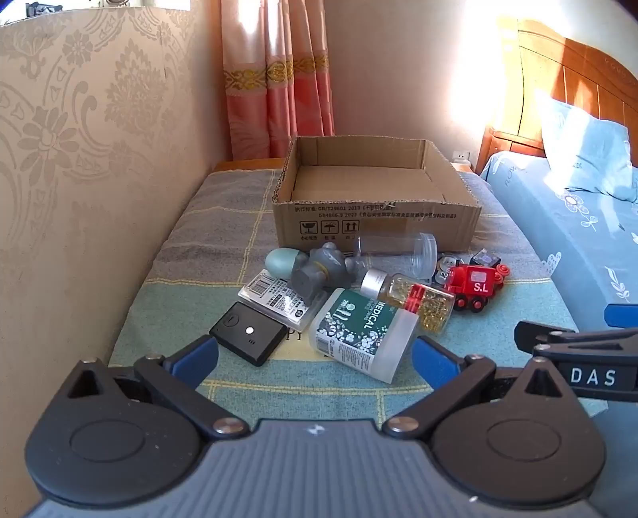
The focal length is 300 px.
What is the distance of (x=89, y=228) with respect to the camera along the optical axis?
0.257 metres

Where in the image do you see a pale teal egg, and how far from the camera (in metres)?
(280, 263), 0.324 metres

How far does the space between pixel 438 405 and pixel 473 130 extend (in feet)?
4.669

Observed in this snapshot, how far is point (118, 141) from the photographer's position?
28.8cm

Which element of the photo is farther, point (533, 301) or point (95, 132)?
point (533, 301)

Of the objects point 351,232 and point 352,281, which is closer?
point 352,281

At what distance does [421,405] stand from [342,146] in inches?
20.35

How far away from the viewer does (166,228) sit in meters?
0.432

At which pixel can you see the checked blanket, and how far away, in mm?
[167, 279], 348 mm

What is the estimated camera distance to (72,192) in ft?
0.735

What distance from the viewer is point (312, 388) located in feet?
0.816

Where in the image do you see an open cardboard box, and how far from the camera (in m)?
(374, 222), 0.336 m

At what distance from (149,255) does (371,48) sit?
3.583ft

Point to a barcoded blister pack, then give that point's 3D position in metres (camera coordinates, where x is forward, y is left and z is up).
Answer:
[275, 297], at (0.315, 0.043, -0.033)

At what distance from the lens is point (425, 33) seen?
84.9cm

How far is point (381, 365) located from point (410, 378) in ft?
0.156

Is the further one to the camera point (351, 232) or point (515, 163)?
point (515, 163)

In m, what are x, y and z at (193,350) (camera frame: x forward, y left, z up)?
(0.108, 0.048, -0.033)

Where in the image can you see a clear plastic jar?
(394,248)

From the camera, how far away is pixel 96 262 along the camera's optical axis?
27.1cm

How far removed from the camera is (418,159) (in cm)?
52.3

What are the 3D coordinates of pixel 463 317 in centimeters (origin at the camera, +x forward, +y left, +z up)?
(29.6, -16.4, -5.6)
